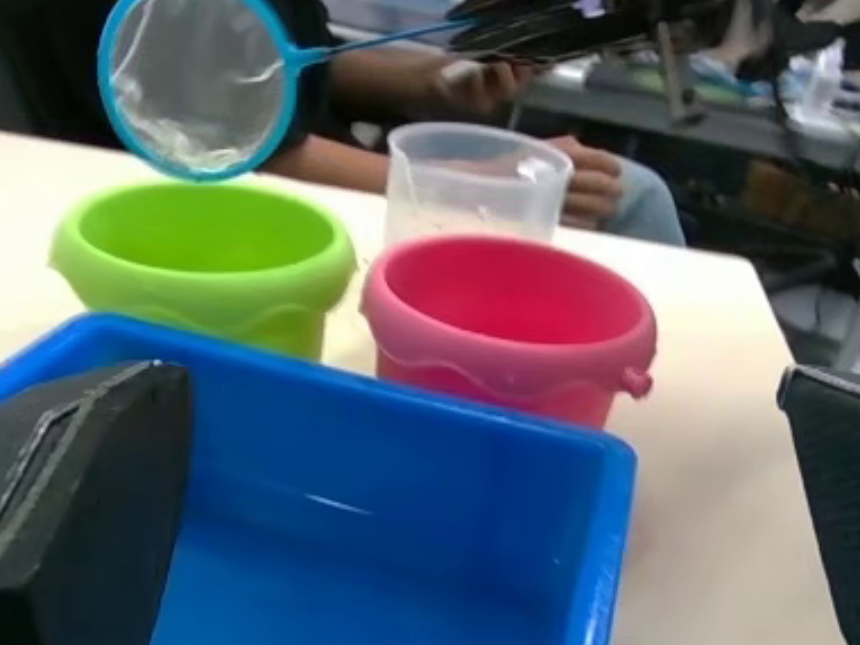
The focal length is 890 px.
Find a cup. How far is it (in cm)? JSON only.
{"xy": [465, 179], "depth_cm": 38.4}
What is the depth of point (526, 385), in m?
0.303
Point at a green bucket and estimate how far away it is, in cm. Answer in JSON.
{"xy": [211, 236], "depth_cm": 38.5}
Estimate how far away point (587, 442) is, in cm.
27.6
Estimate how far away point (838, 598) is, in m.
0.089
